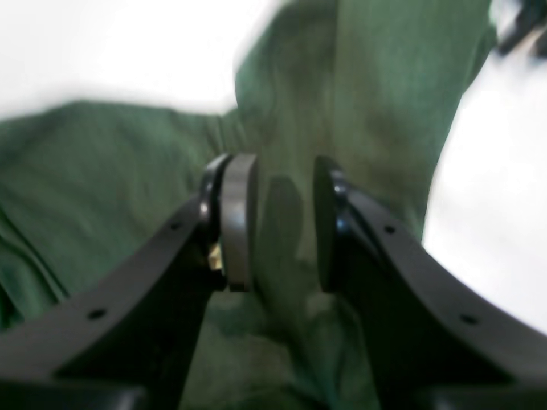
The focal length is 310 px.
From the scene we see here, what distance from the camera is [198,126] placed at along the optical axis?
0.17 m

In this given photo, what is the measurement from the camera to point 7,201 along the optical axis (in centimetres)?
19.9

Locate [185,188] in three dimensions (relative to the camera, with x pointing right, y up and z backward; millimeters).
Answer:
(-46, 9, -166)

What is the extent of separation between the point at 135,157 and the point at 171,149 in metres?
0.02

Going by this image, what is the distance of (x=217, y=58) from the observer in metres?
0.17

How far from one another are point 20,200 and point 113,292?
18.5 cm

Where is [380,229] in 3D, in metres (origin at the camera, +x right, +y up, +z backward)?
(0.028, -0.006, -0.080)

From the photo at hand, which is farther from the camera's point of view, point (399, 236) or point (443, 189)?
point (443, 189)

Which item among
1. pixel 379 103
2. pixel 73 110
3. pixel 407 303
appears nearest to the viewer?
pixel 407 303

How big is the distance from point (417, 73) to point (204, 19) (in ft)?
0.38

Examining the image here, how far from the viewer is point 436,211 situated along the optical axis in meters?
0.15

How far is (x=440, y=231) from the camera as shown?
156 millimetres

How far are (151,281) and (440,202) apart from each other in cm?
14.2

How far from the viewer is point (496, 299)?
0.500ft

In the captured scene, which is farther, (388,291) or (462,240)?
(462,240)

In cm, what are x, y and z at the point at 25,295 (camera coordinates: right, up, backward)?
(-15.8, -5.8, -20.2)

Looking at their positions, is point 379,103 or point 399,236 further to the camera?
point 379,103

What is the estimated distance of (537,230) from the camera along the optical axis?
145 mm

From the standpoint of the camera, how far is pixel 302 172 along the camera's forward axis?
15.1 centimetres

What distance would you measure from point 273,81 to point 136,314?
122 mm

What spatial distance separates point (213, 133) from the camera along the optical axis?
0.538 feet

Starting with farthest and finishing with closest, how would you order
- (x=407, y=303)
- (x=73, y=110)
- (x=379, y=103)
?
(x=73, y=110)
(x=379, y=103)
(x=407, y=303)

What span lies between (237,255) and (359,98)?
9.3cm
